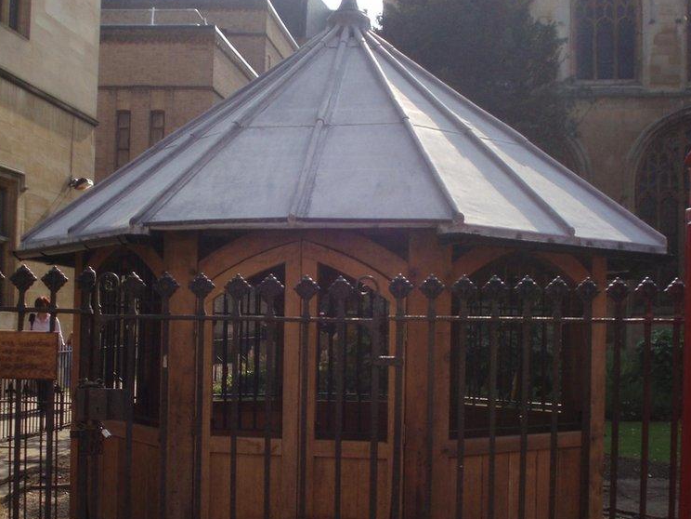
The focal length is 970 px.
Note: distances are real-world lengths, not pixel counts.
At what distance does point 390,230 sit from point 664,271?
76.8ft

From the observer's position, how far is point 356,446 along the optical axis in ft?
22.3

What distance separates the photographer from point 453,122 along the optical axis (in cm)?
866

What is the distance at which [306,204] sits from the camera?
22.0 ft

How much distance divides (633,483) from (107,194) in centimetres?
686

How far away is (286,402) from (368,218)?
1418 mm

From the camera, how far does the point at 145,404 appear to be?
785 centimetres

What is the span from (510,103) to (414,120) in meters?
19.5

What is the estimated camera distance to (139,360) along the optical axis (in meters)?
7.53

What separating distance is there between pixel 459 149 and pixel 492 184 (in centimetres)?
64

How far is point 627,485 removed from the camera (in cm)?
1105

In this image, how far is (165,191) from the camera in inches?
286

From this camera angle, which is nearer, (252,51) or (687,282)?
(687,282)

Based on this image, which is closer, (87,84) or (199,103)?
(87,84)

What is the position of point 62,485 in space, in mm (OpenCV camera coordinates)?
(-2948, 2349, 10008)

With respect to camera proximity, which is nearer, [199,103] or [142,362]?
[142,362]

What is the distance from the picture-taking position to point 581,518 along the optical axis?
6582 millimetres

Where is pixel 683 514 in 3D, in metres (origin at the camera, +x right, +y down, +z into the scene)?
(1.84, 1.40, 5.42)

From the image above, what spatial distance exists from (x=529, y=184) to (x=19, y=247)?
4.24 m

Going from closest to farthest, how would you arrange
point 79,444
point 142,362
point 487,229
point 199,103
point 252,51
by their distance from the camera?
point 79,444 → point 487,229 → point 142,362 → point 199,103 → point 252,51

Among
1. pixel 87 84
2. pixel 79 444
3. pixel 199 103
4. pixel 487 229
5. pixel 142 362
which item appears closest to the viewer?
pixel 79 444

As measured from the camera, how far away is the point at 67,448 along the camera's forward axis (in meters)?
12.8

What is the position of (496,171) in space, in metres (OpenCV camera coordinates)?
(1.22, -0.71, 7.95)
